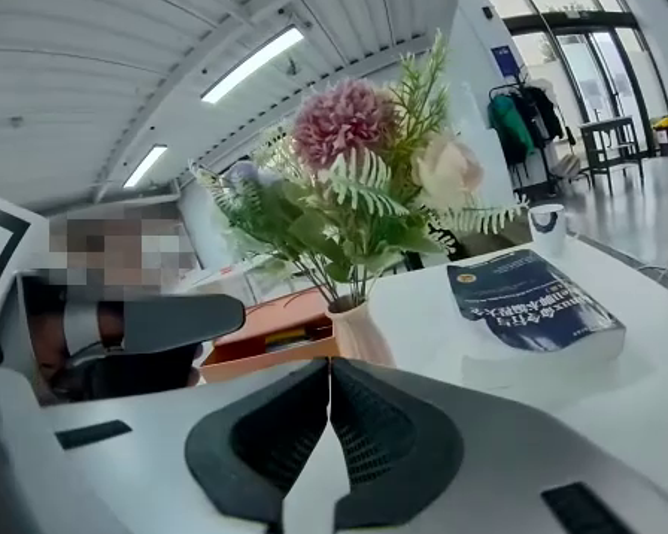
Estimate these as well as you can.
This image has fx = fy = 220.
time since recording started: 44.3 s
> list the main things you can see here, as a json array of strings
["vase", "flowers", "orange box", "blue book", "cup", "white table", "clothes rack", "small dark table", "glass doors", "ceiling lights", "gripper jaws"]
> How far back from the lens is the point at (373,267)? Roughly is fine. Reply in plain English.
About 17 cm.
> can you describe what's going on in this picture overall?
it's a view from a gripper over a white table in a bright indoor space, with its two dark jaws at the bottom. a vase of mixed flowers stands in the middle, with an open orange box on the left and a thick dark blue book and a cup on the right. in the background there are clothes on a rack, a small dark table and glass doors.
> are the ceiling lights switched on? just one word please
yes
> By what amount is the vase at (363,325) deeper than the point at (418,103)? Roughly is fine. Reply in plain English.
About 11 cm.
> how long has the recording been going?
it's been going for 44.3 seconds.
